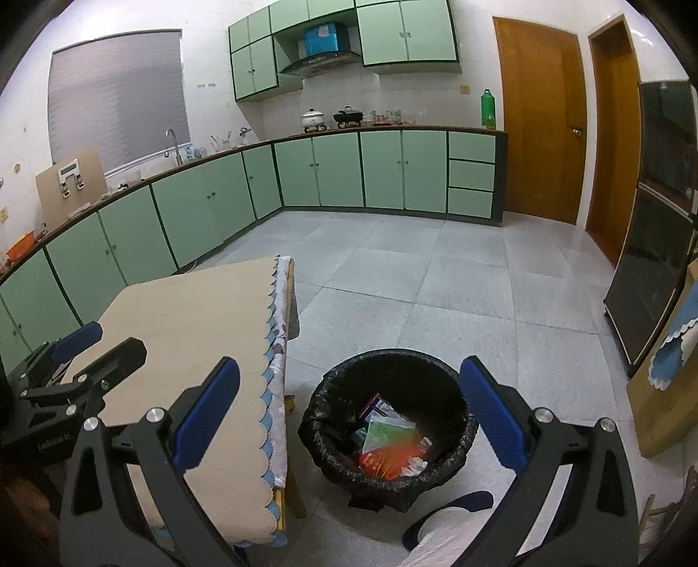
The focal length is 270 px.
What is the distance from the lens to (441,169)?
1.82m

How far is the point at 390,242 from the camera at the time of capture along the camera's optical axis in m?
1.77

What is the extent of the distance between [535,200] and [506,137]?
853 mm

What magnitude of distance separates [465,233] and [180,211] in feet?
6.80

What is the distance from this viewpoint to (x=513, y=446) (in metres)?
0.06

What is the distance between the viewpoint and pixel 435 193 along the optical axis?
1.96m

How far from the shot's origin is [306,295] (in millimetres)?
1364

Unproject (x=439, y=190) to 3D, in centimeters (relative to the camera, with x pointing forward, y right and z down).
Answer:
(193.0, 69.7, -74.7)

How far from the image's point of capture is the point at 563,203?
1.85 metres

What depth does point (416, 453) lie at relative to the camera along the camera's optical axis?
0.53 metres

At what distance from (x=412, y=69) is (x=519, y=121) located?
103.0 centimetres

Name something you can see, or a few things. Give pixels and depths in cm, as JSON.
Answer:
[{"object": "cloth-covered counter", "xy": [191, 322], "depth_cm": 43.7}]

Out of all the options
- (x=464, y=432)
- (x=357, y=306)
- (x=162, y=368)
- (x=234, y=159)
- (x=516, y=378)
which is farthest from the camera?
(x=234, y=159)

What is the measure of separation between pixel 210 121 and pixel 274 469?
291.0 cm

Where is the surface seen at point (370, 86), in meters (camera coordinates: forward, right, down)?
(2.043, 0.182, -1.921)

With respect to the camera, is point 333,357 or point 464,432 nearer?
point 464,432

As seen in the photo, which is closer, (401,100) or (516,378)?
(516,378)

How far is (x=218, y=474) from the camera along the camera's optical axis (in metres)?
0.21
